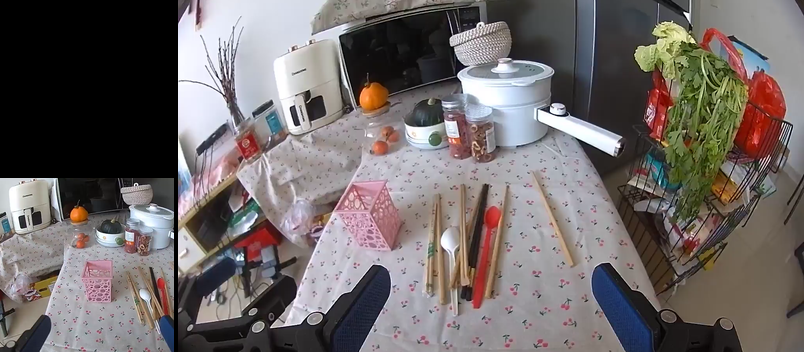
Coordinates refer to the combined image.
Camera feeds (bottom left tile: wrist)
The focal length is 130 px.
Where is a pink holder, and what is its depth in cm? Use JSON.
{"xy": [98, 282], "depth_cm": 31.9}
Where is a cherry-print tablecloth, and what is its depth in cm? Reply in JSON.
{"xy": [102, 347], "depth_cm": 27.2}
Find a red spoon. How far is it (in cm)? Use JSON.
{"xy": [162, 286], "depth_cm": 40.1}
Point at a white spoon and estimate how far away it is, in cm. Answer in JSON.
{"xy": [145, 294], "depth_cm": 36.7}
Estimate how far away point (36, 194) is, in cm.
48.3
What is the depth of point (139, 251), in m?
0.54
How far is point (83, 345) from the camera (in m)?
0.28
